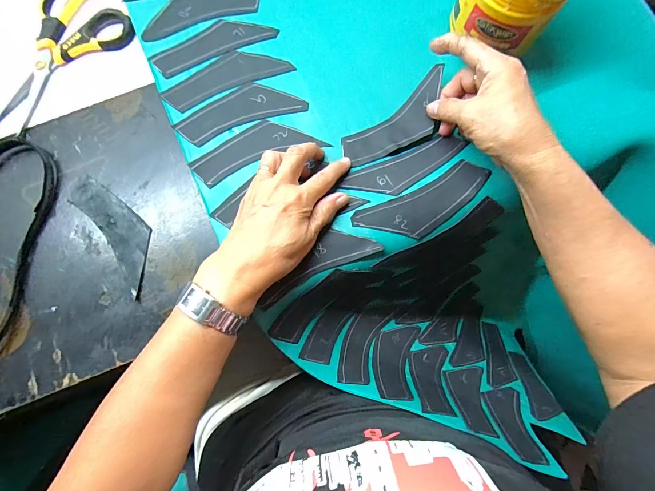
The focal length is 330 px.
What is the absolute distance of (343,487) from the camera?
205 mm

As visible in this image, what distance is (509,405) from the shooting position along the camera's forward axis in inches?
14.58

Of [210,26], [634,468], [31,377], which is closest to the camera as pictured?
[634,468]

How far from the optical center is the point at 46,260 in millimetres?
326

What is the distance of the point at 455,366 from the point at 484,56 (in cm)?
34.4

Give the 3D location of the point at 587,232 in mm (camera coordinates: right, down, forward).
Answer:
(204, -10, 255)

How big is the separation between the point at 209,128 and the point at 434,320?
37.0cm

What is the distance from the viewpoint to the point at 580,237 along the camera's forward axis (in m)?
0.258

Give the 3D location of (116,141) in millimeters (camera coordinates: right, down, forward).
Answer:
(-224, -110, 344)

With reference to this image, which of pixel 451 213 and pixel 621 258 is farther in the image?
pixel 451 213

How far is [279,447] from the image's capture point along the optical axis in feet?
0.977

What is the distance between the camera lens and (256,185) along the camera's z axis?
296 mm

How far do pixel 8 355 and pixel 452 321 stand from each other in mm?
510

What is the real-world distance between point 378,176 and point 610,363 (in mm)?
253

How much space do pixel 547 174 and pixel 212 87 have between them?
335 mm

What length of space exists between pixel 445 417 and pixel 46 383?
38.0 cm

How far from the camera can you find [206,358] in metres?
0.261

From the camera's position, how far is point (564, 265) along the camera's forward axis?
27.6 centimetres

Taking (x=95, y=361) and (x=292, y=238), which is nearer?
(x=292, y=238)

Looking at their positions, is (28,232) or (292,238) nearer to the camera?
(292,238)

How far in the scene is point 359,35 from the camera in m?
0.374

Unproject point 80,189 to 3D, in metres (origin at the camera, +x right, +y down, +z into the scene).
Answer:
(-0.254, -0.058, 0.334)

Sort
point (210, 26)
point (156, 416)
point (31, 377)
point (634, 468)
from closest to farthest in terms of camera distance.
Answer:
point (634, 468) < point (156, 416) < point (31, 377) < point (210, 26)
